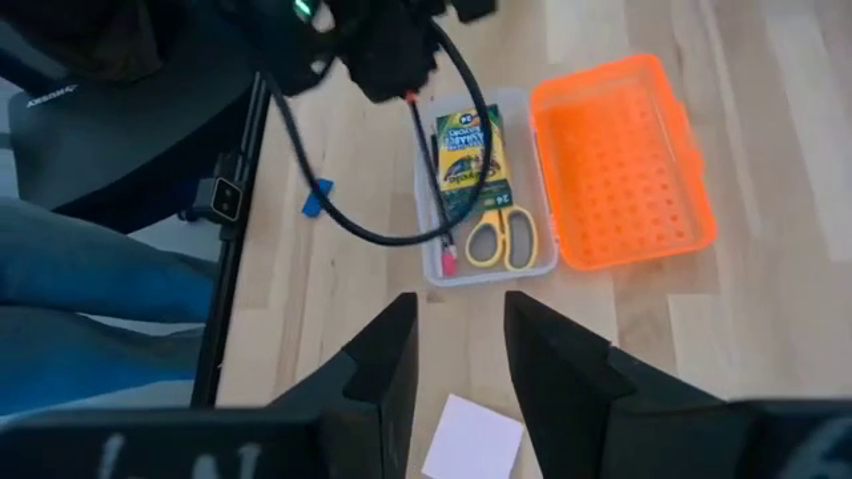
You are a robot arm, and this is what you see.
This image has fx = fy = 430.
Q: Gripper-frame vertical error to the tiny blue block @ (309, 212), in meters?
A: down 0.097 m
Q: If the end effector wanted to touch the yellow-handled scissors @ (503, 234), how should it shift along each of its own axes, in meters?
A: right 0.072 m; down 0.099 m; forward 0.329 m
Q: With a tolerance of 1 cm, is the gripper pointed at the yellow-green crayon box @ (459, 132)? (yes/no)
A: no
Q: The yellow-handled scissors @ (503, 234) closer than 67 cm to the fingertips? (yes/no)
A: yes
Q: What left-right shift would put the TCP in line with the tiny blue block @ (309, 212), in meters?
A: left 0.149 m
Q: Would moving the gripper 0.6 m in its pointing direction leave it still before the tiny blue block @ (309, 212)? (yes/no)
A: no
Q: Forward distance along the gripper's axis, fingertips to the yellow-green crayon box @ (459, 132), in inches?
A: approximately 15.3 in
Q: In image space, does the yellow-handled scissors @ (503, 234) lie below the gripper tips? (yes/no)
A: no
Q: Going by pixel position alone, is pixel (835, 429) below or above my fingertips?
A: below
